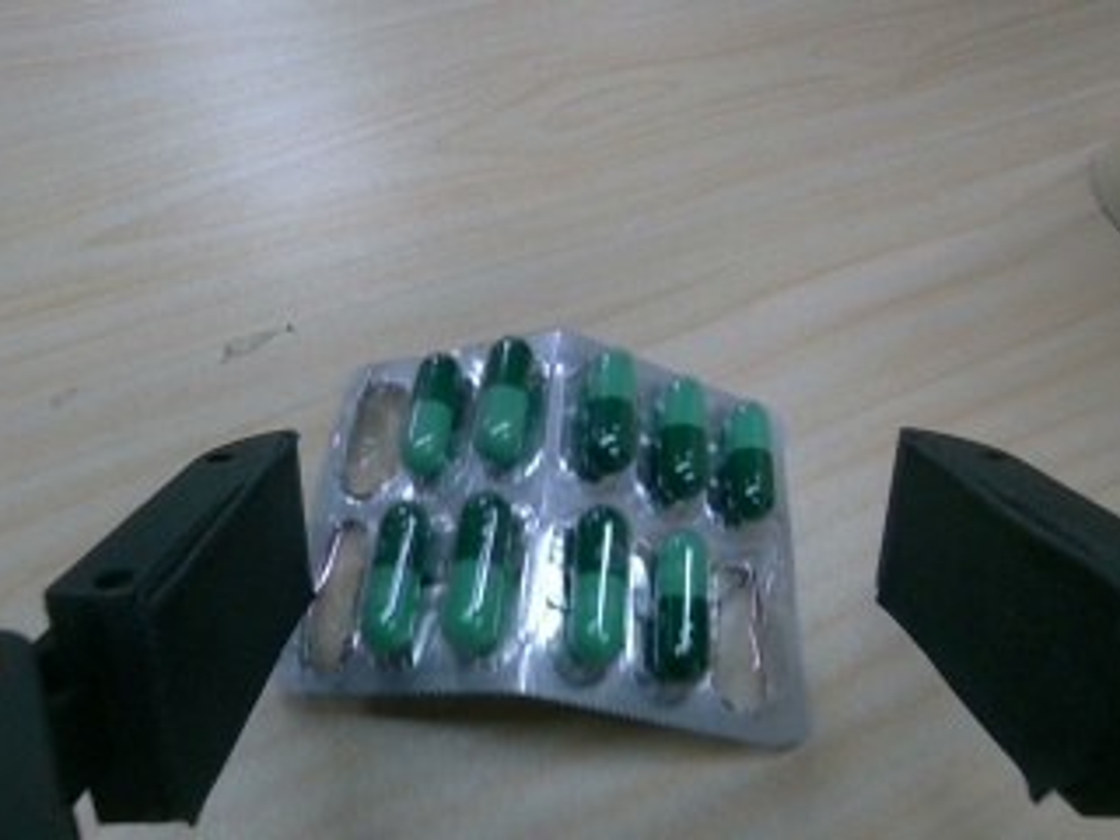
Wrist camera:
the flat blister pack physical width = 5.3 centimeters
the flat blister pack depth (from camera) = 10.4 centimeters
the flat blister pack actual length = 7.6 centimeters
